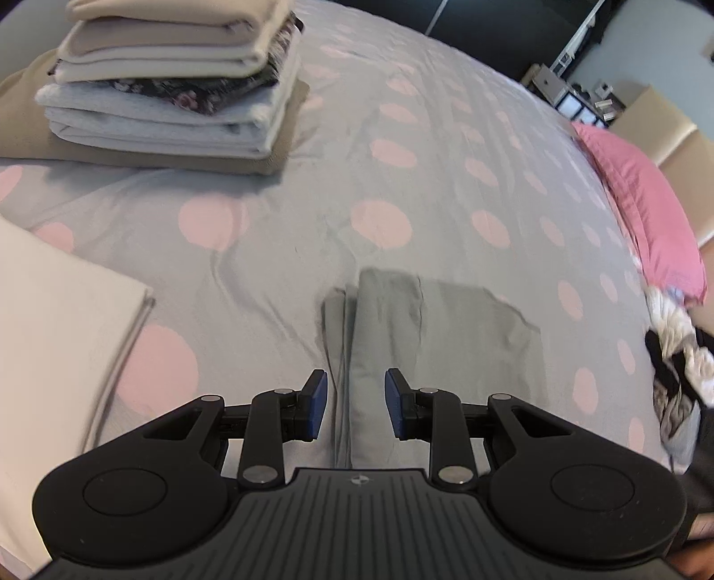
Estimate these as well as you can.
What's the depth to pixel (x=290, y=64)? 29.2 centimeters
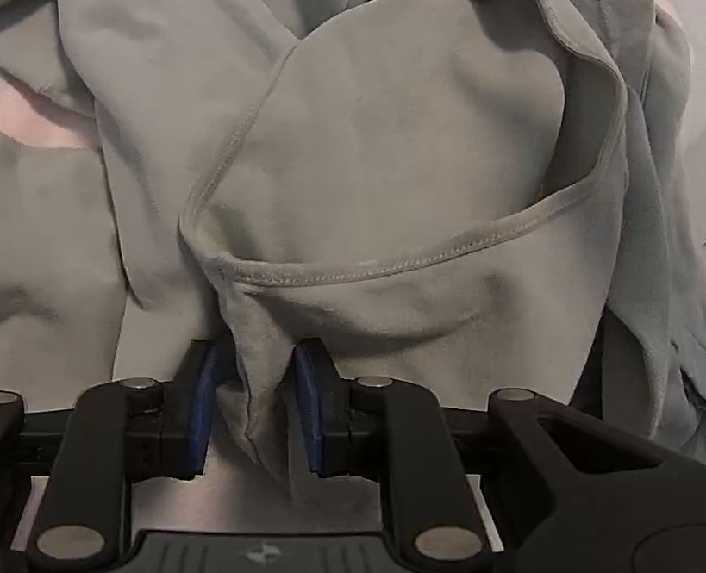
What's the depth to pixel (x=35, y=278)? 15.6 centimeters
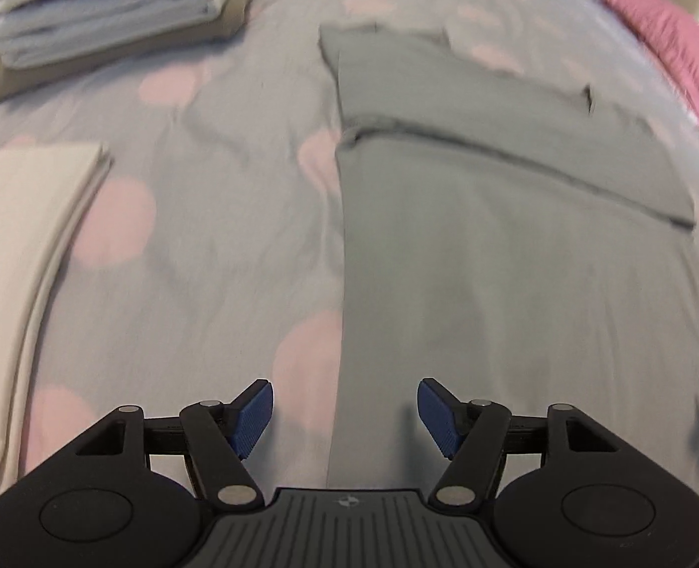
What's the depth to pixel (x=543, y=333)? 21.7 centimeters
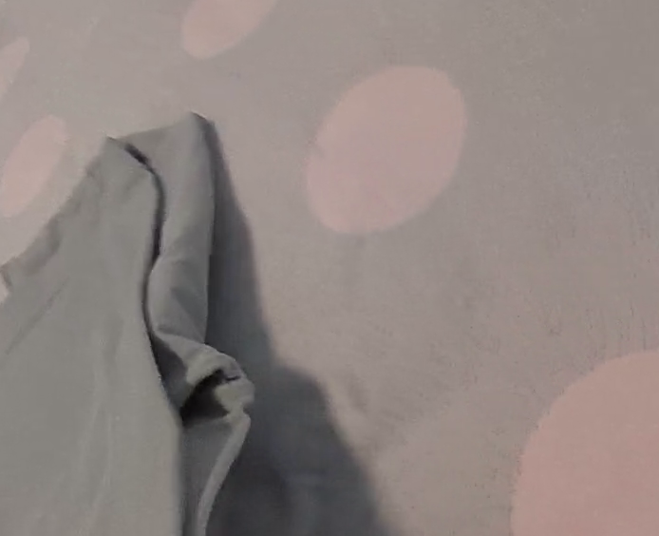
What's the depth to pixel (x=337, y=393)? 23.1 centimeters
